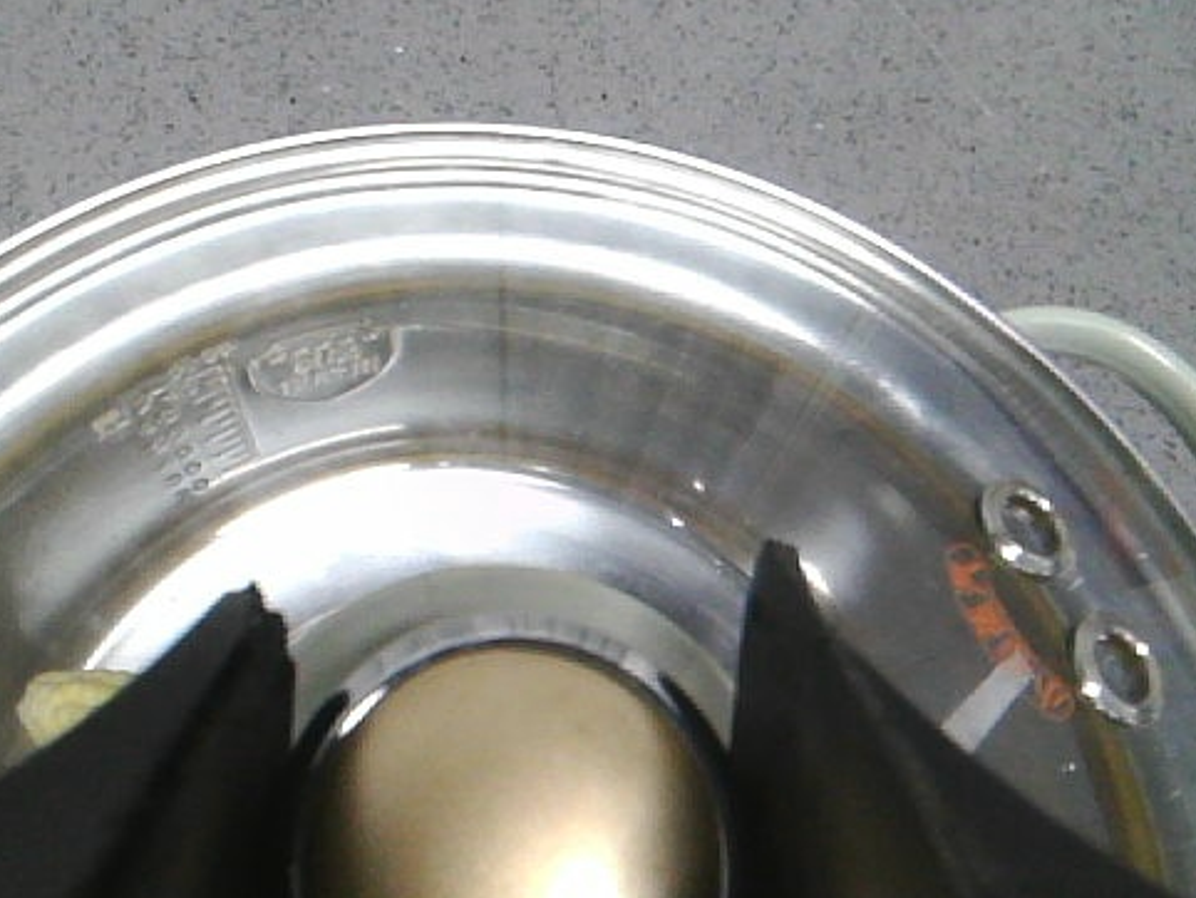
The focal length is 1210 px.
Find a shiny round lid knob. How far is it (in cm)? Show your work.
Pixel: (502, 844)
Opposite edges: (292, 886), (728, 816)
Size in pixels = √((728 − 292)² + (886 − 816)²) = 442 px
Physical size ≈ 3.8 cm
Distance from the camera = focal length × physical size / size in pixels = 1210 × 3.8 / 442 = 10.4 cm
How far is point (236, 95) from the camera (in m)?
0.380
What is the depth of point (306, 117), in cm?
37.8
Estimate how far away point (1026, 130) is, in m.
0.400
